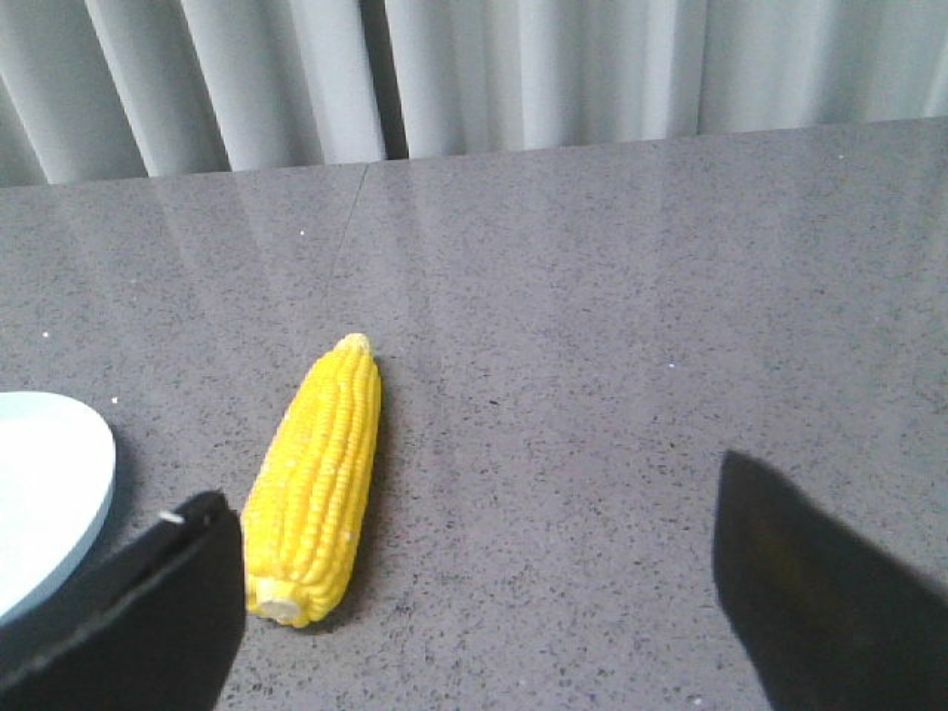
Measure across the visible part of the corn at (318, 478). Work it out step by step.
True span: about 4.8 cm
Edges: (261, 467), (367, 488)
Span in the image = sqrt((367 - 261)^2 + (488 - 467)^2) = 108 px
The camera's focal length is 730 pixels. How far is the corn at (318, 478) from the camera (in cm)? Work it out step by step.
Distance from the camera = focal length * true span / span in the image = 730 * 4.8 / 108 = 32.4 cm
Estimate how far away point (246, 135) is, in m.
0.714
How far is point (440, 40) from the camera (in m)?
0.662
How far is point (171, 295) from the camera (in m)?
0.544
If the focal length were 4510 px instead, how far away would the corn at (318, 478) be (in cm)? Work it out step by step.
Distance from the camera = focal length * true span / span in the image = 4510 * 4.8 / 108 = 200.4 cm
